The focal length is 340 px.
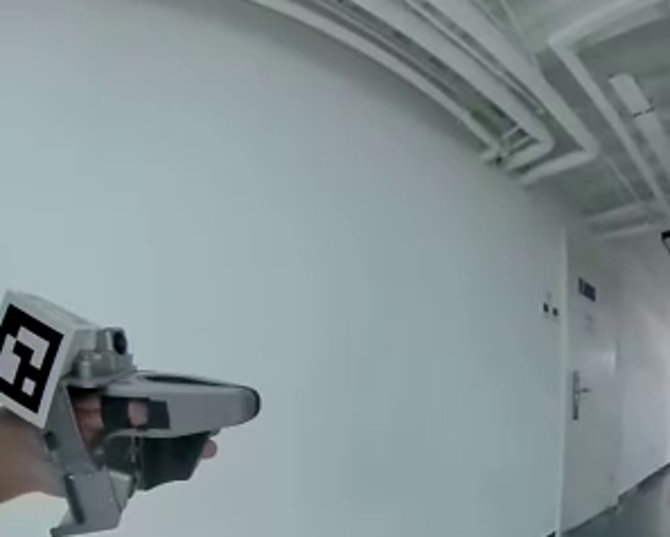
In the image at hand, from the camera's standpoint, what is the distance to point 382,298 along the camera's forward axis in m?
1.307

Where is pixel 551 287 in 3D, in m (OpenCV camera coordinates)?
(1.302, 0.046, 1.859)

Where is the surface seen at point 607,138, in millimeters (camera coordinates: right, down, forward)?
(1550, -946, 1746)

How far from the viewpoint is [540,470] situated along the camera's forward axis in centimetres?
142.5

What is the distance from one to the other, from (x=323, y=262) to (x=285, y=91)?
69.0 cm

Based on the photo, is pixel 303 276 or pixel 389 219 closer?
pixel 303 276

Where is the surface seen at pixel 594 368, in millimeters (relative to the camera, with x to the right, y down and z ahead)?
(1838, 624, 1918)

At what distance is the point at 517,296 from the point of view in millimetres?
1675

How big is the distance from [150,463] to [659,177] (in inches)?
106.09

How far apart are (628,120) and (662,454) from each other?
403.2cm

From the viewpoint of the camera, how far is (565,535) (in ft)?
4.464

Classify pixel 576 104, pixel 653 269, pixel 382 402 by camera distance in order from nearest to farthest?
pixel 382 402, pixel 576 104, pixel 653 269

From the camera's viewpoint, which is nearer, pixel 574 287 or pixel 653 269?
pixel 574 287

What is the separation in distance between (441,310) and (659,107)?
1.753 m

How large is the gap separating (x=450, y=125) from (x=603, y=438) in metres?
2.440

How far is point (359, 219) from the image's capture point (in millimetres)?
1367

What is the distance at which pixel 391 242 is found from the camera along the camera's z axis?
4.605 feet

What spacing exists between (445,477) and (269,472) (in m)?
0.736

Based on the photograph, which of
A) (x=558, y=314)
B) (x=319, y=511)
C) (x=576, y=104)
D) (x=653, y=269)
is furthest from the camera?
(x=653, y=269)

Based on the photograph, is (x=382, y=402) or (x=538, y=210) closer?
(x=382, y=402)

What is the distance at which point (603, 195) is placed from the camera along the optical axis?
2.174m

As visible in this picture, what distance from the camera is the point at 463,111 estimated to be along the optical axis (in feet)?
5.183

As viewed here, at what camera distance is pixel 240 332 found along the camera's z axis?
107.3 centimetres
